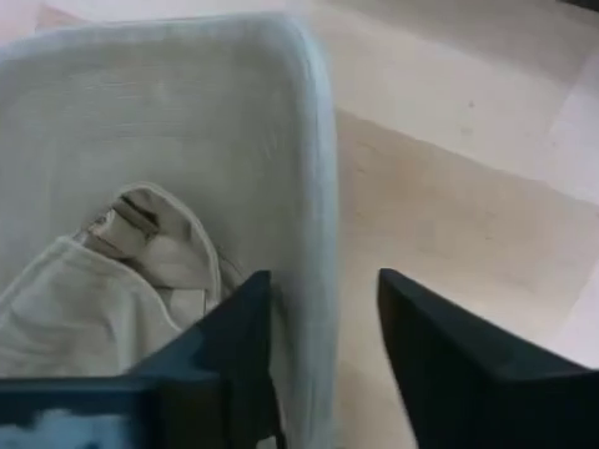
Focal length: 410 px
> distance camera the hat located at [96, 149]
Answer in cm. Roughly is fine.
approx. 16 cm
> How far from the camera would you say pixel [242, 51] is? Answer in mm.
approx. 138 mm
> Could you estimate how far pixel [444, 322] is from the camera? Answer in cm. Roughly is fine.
approx. 7 cm
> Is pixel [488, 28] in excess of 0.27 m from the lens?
no
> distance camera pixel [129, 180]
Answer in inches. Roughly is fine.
approx. 6 in
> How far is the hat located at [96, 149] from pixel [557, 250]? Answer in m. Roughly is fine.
approx. 0.17 m
